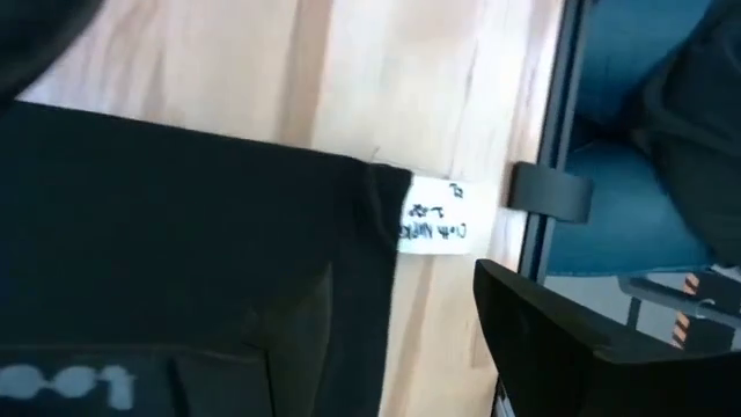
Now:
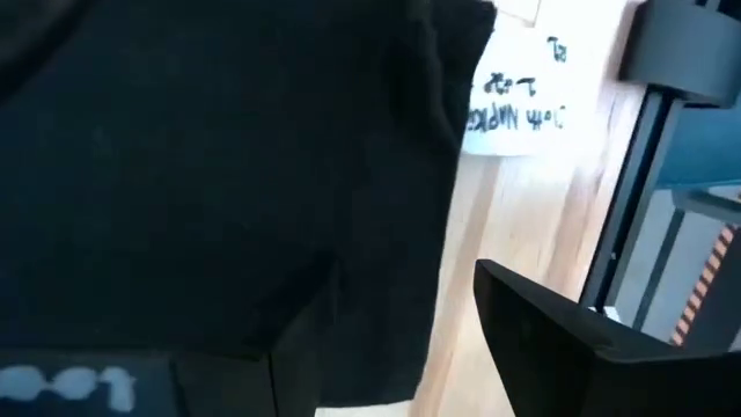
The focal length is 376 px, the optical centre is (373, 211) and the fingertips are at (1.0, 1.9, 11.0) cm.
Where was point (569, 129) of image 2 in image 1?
[468, 238]
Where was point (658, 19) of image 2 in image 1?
[525, 174]
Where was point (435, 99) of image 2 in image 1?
[378, 221]
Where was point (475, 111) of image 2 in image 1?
[403, 227]
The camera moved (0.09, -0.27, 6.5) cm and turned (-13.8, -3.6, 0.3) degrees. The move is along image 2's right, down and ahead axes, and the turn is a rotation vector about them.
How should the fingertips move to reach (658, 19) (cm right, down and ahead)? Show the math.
Match in image 1: (525, 174)
Lens distortion: small
Corrected for the turn = (525, 174) rotated by (13.8, 3.6, -0.3) degrees = (562, 75)
Disparity in x = 562 − 658 = -96 px
Pixels from centre = 562 − 373 = 189 px
Depth = (focal length × move right − pixels from centre × move ahead) / disparity = (376 × 0.09 − 189 × 6.5) / (-96) = (33.84 − 1228.5) / (-96) = -1194.66 / (-96) = 12.4 cm
Right of the camera ≈ 9.5 cm
Down from the camera ≈ -6.4 cm
Offset = (right, down, depth) − fingertips = (9.5, -6.4, 12.4) − (1.0, 1.9, 11.0) = (8.5, -8.3, 1.4) cm
Would the fingertips close on that exact spot? no
